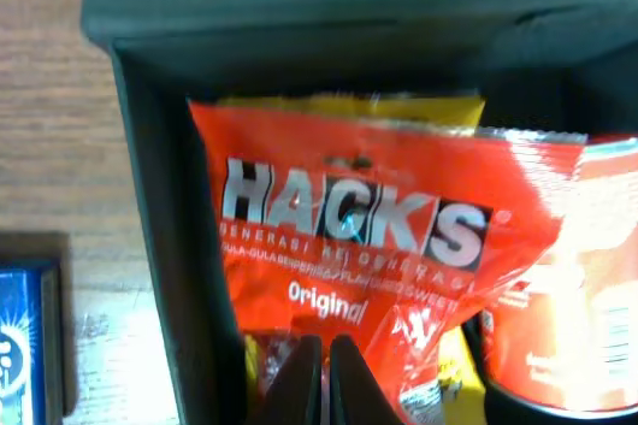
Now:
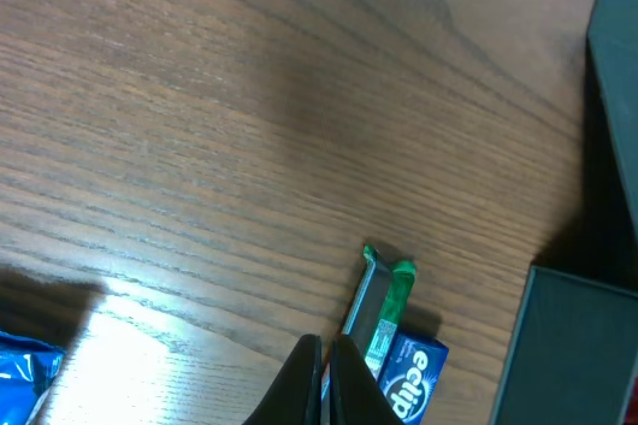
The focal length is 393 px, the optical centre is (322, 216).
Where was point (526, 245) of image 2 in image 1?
hidden
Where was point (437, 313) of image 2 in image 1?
[47, 224]
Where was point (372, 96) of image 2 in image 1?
out of view
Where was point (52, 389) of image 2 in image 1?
out of view
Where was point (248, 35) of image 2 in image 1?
out of view
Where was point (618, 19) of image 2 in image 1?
out of view
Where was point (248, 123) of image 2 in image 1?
out of view
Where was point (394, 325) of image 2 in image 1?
out of view
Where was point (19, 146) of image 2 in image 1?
out of view
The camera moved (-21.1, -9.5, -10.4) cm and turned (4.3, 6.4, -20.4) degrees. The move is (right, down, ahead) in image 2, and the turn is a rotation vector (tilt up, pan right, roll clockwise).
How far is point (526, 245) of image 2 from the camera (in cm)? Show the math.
Match in image 1: hidden, so can't triangulate
Depth by eye ≈ 27.1 cm
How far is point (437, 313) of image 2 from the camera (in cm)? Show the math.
Match in image 1: (47, 224)
Lens distortion: small
With the camera's turn undone = (47, 224) rotated by (-4.3, -6.4, 20.4) degrees = (-11, 142)
Disparity in x = -11 - 437 = -448 px
Pixels from centre = -11 - 322 = -333 px
Depth = (focal length · move right - pixels from centre · move ahead) / disparity = (393 · (-21.1) - (-333) · (-10.4)) / (-448) = (-8292.3 - 3463.2) / (-448) = -11755.5 / (-448) = 26.2 cm
